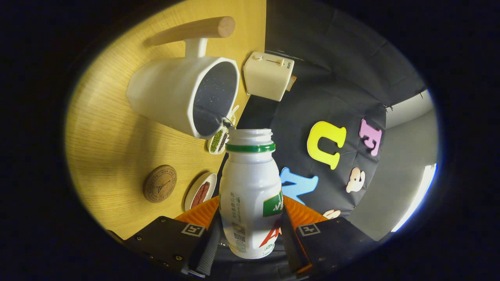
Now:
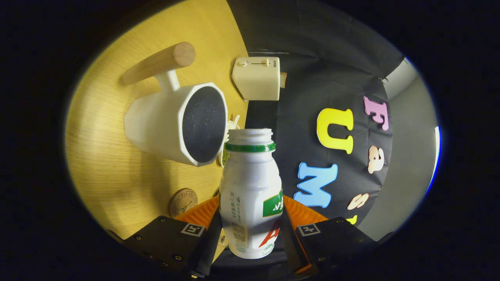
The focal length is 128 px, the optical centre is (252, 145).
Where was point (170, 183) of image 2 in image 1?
[153, 156]
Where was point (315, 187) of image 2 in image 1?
[293, 193]
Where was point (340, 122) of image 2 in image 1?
[332, 138]
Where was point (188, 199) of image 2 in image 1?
[167, 177]
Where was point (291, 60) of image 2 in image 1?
[303, 67]
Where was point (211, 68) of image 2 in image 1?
[229, 54]
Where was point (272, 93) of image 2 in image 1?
[276, 93]
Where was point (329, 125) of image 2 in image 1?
[321, 137]
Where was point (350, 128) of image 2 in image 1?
[340, 145]
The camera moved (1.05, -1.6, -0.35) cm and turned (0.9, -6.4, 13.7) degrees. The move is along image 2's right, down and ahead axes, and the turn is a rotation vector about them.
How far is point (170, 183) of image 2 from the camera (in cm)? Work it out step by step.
In image 1: (153, 156)
Lens distortion: too large to triangulate
Depth ≈ 15.8 cm
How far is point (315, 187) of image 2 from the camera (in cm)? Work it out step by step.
In image 1: (293, 193)
Lens distortion: too large to triangulate
Depth ≈ 68.6 cm
